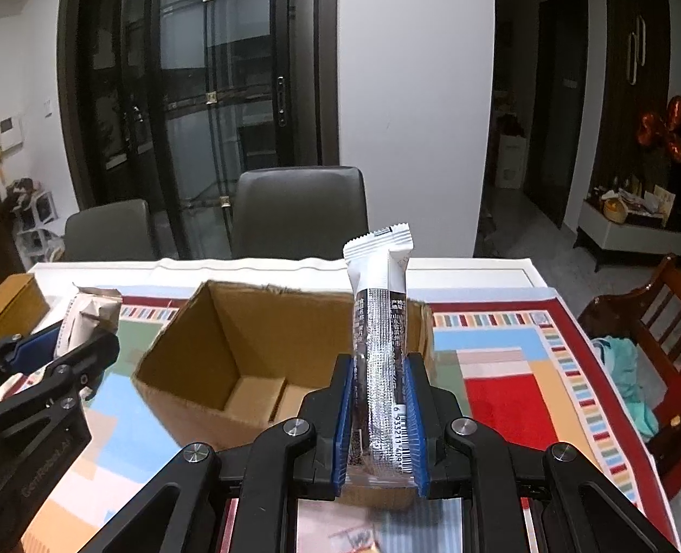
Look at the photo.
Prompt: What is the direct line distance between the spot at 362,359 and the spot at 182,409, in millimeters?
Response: 176

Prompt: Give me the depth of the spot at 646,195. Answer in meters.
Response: 1.606

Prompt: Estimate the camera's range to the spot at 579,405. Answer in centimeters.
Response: 31.9

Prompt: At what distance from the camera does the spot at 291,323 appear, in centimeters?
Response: 33.7

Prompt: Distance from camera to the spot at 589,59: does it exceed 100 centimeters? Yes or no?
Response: Yes.

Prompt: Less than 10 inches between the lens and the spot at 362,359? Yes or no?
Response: Yes.

